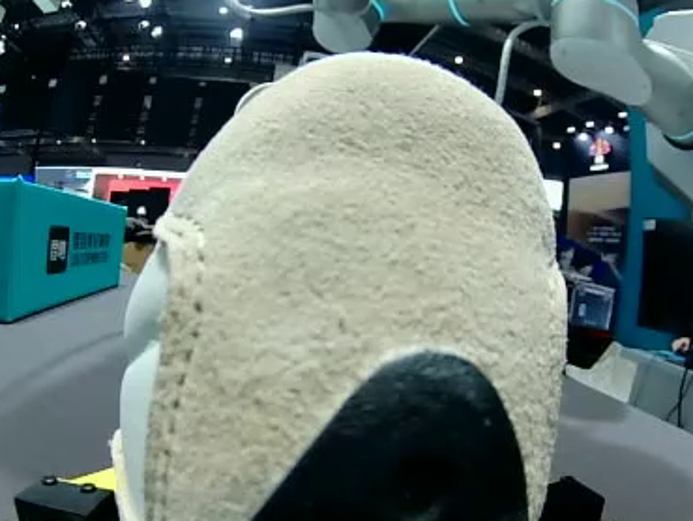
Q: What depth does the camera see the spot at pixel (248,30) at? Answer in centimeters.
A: roughly 489cm
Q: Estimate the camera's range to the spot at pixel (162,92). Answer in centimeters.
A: roughly 473cm
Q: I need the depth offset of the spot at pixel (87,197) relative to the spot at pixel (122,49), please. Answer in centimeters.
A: roughly -404cm
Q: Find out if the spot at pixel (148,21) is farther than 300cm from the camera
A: yes
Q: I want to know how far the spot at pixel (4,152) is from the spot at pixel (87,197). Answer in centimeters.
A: roughly 619cm
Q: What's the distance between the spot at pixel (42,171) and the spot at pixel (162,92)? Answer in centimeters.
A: roughly 205cm
